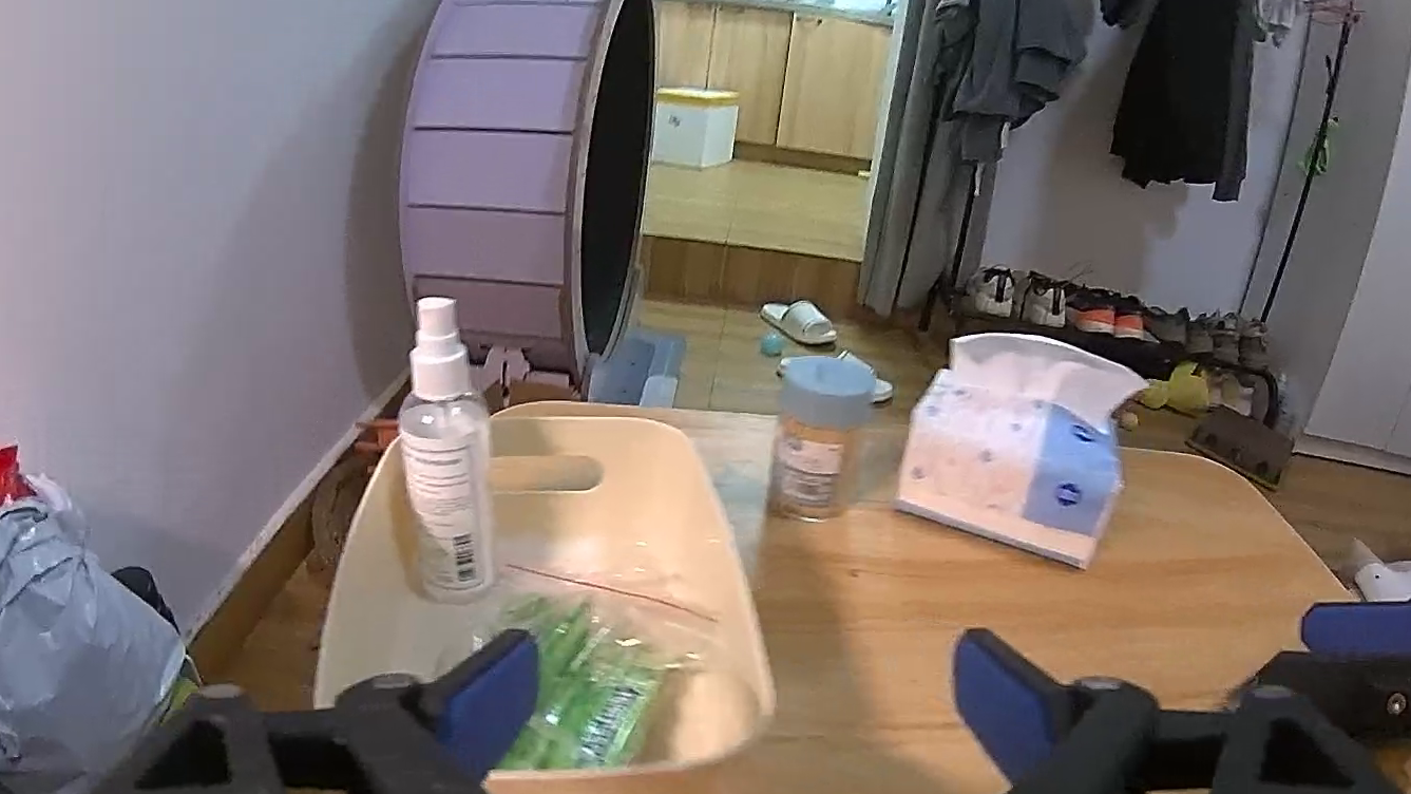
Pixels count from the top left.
Input: If the arm on the image's left takes whichever of the two is further left, which does it take, the white spray bottle located at (442, 420) or the pale blue lid?
Output: The white spray bottle.
Input: Suppose the image is mirrored across its horizontal midline. Is the blue-and-white tissue pack then right or left of centre?
Output: Right.
Input: Tapping the pale blue lid on its right side as the camera sees it: will that move the pale blue lid away from the white spray bottle located at (442, 420)?
Output: No.
Input: Would a computed width ratio of the pale blue lid over the blue-and-white tissue pack below one be a mistake?
Output: No.
Input: To describe the pale blue lid compared to the blue-and-white tissue pack in real life, which word is inaccurate, smaller or bigger?
Output: Bigger.
